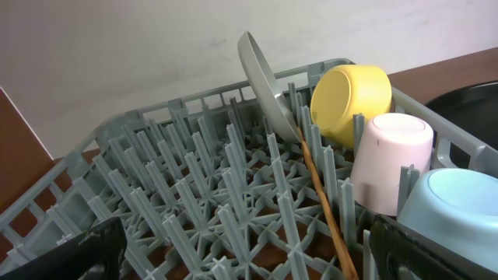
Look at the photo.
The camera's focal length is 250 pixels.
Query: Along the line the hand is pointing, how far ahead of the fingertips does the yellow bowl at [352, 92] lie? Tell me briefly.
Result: 22.8 cm in the pointing direction.
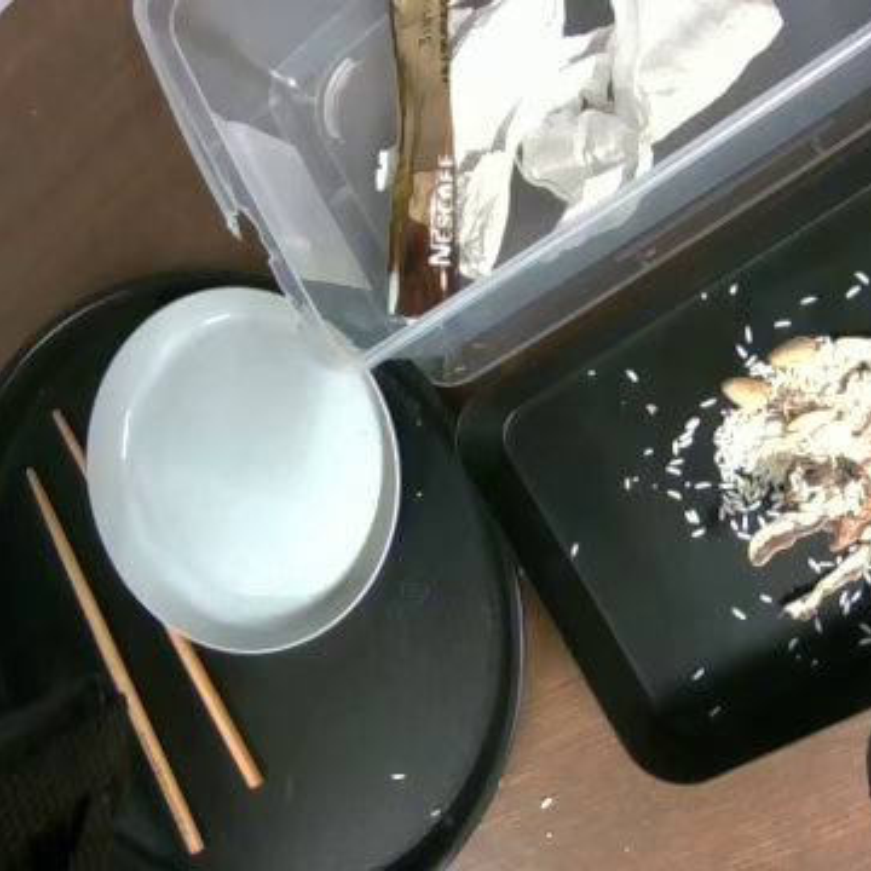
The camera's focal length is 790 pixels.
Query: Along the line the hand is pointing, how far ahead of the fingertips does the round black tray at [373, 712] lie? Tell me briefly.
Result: 23.3 cm in the pointing direction.
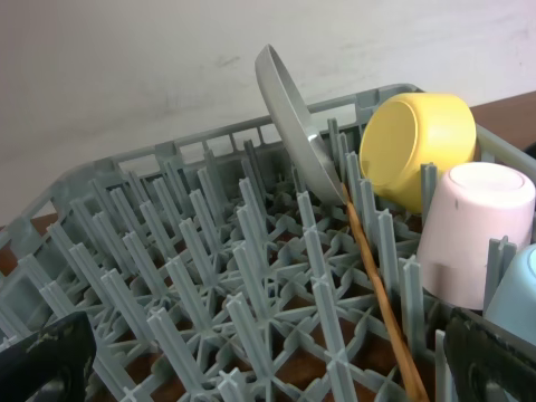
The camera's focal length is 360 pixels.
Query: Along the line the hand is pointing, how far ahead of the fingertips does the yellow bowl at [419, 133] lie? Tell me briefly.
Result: 22.9 cm in the pointing direction.
